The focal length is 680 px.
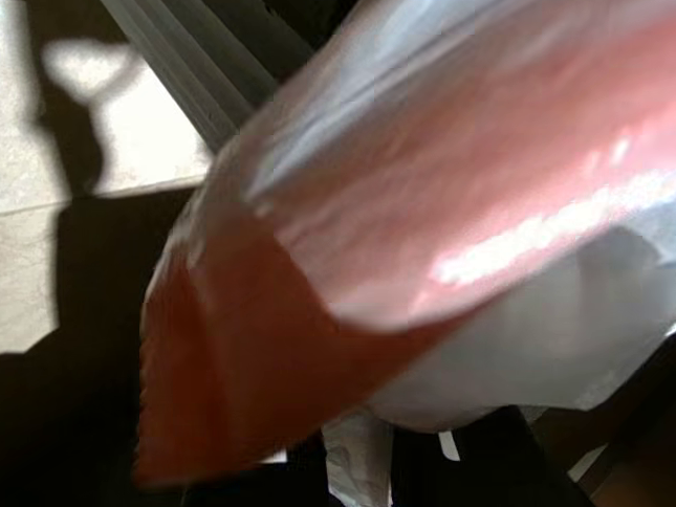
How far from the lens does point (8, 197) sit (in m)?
0.40

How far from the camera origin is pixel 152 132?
42.1 cm

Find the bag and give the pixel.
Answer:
(547, 130)

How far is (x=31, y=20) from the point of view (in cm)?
34.1

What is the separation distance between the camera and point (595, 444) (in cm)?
135.7

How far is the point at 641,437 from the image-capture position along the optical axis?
4.302 ft

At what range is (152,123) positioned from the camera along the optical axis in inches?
16.41

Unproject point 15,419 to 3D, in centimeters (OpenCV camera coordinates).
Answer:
(-26.2, 13.4, 52.1)

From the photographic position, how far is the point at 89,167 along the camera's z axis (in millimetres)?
413

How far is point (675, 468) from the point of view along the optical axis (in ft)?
4.10
